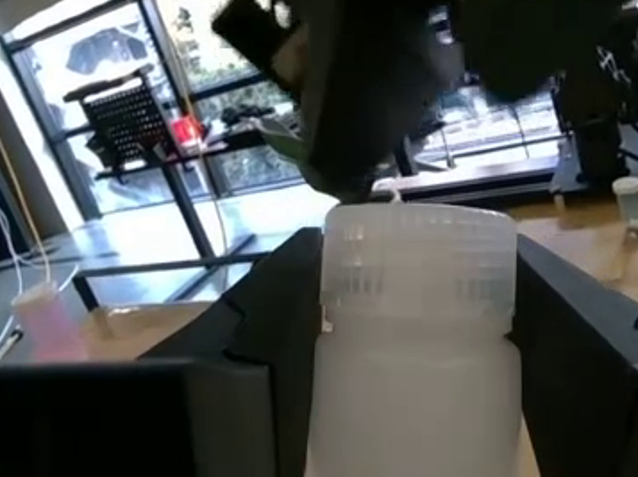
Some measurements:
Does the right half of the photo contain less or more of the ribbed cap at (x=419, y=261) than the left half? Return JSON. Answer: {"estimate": "more"}
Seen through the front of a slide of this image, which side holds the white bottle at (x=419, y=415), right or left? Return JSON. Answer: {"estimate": "right"}
